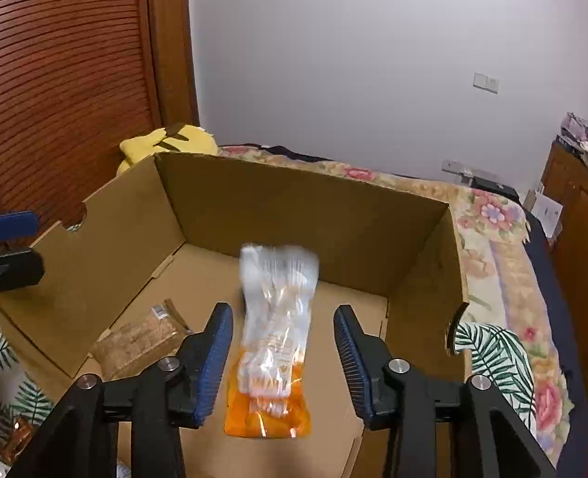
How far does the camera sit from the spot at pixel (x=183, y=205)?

314 millimeters.

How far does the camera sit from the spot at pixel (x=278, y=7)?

1326 millimeters.

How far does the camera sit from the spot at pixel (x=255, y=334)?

239 millimeters.

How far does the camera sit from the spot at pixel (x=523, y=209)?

892 millimeters.

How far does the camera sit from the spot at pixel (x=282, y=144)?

1975 millimeters.

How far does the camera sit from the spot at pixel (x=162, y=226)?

310 millimeters.

